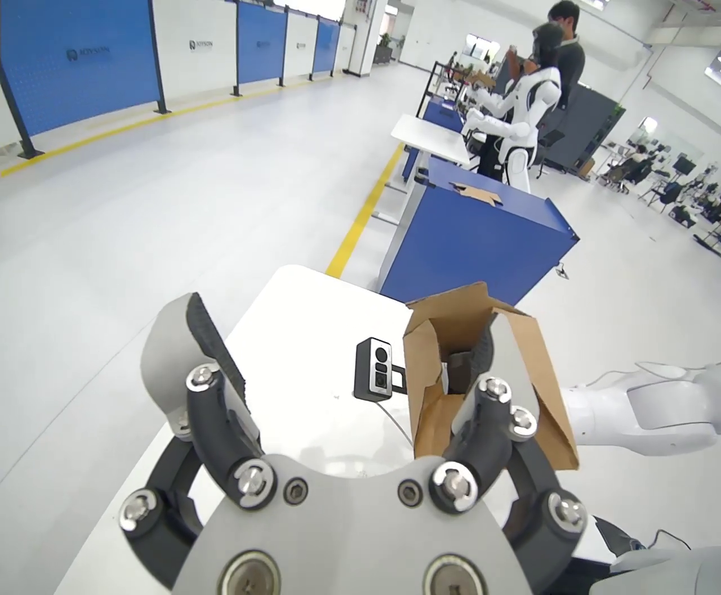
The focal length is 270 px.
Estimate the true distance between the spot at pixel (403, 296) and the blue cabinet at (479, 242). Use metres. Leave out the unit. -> 0.439
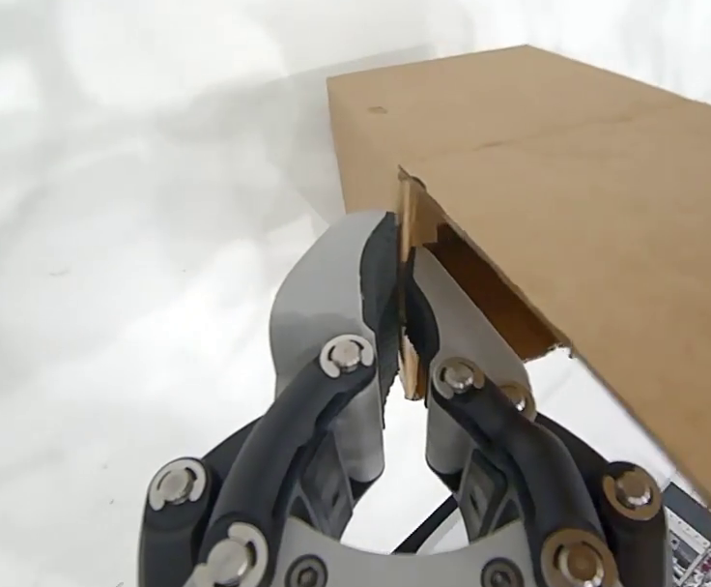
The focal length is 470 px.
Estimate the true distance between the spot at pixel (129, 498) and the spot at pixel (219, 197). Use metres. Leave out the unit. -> 0.147
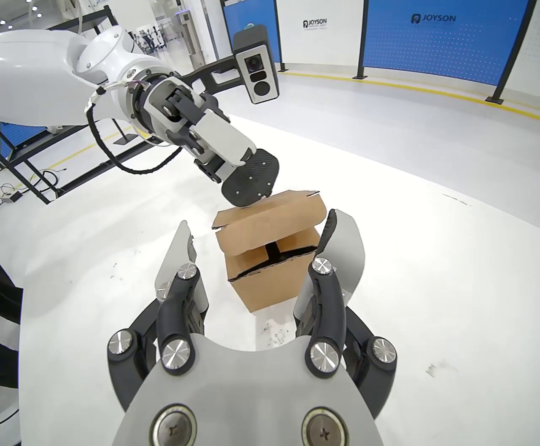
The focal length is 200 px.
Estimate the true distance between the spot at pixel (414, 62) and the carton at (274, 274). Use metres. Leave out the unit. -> 3.072
